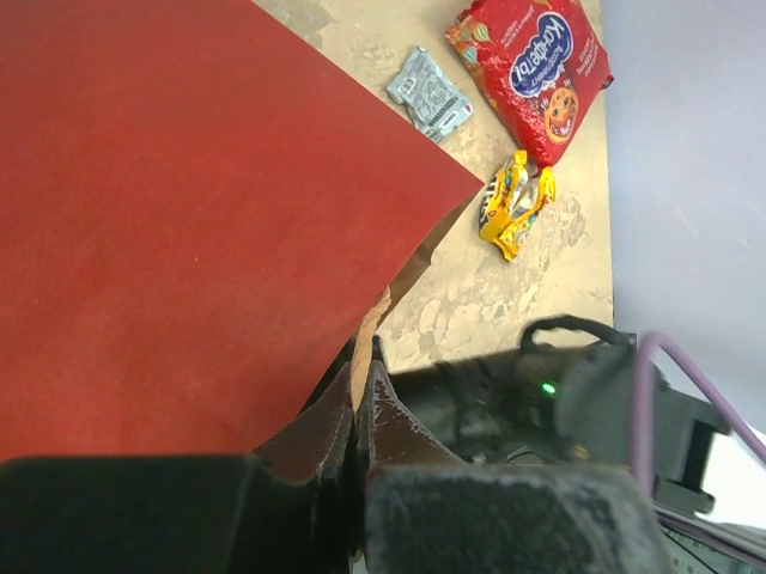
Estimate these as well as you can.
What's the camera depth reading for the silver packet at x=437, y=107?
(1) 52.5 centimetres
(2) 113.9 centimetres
1
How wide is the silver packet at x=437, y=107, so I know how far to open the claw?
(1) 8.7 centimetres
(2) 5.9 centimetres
1
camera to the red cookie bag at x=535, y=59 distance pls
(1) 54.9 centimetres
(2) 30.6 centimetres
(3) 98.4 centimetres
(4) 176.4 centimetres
1
